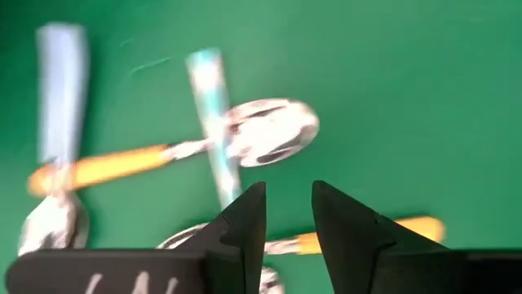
how far is the light blue handle at column 213, row 115 in front of gripper along the direction its pointing
Roughly is fine. Answer in a sentence.
=> In the gripper's forward direction, the gap from the tips to the light blue handle at column 213, row 115 measures 3 inches.
What side-to-side motion aligns the claw with the orange handle at column 107, row 166? Roughly is fine. Answer in a sentence.
=> Compared with the fingertips, the orange handle at column 107, row 166 sits off to the side by 4 inches left.
Robot, is the spoon at column 269, row 132 under 2 inches from your finger tips?
=> No
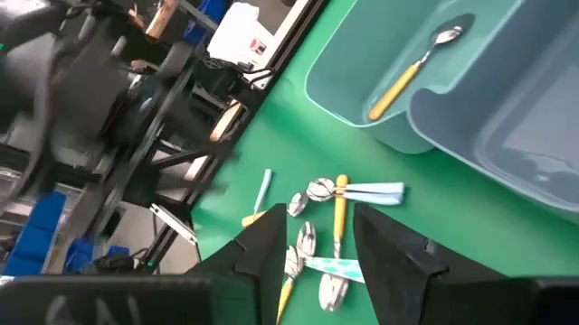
how far is the teal bin at column 363, row 99 in front of gripper along the direction its pointing
Roughly is fine. Answer in a sentence.
=> In the gripper's forward direction, the gap from the tips to the teal bin at column 363, row 99 measures 15 inches.
What side-to-side motion aligns the claw with the teal bin at column 363, row 99? Roughly is fine. Answer in a sentence.
=> Compared with the fingertips, the teal bin at column 363, row 99 sits off to the side by 4 inches right.
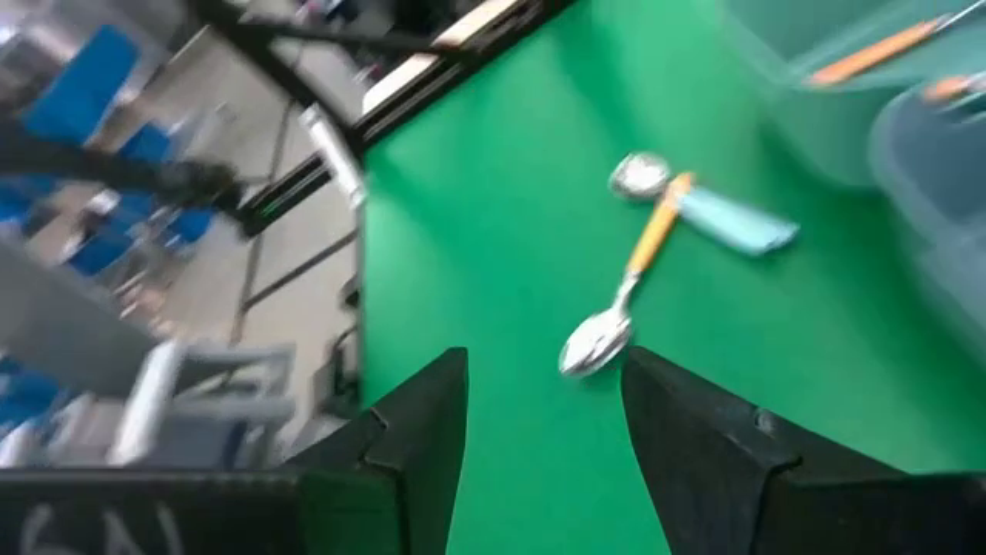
how far is the light blue spoon at column 712, row 208 in front of gripper along the direction its pointing
Roughly is fine. Answer in a sentence.
=> In the gripper's forward direction, the gap from the tips to the light blue spoon at column 712, row 208 measures 11 inches.
What side-to-side motion aligns the claw with the light blue spoon at column 712, row 208? Roughly is fine. Answer in a sentence.
=> Compared with the fingertips, the light blue spoon at column 712, row 208 sits off to the side by 6 inches right.
